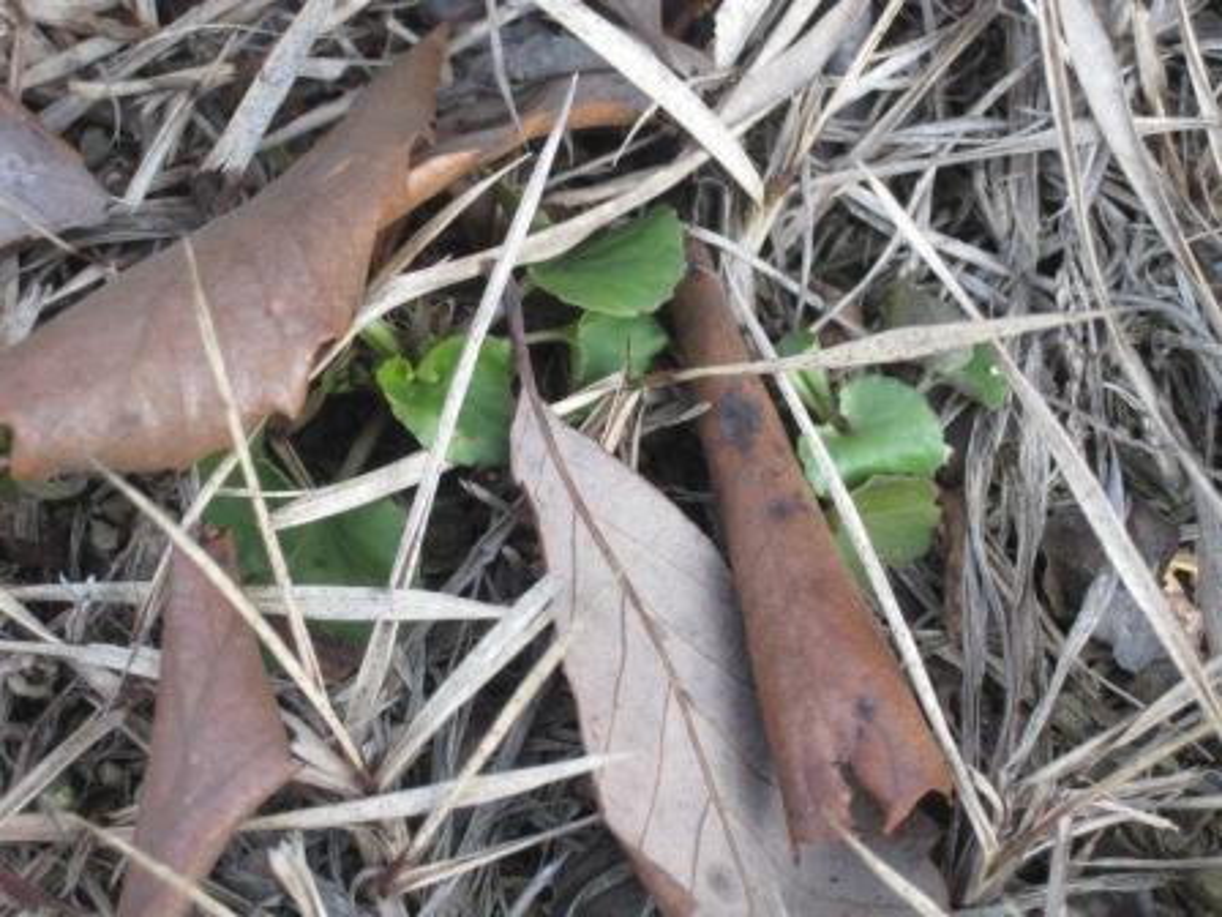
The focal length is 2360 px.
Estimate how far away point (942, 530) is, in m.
0.377
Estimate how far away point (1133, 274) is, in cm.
38.9
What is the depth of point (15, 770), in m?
0.357
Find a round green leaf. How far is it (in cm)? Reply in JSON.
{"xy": [312, 541], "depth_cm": 36.5}
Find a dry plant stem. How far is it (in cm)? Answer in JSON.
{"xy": [451, 421], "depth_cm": 35.2}
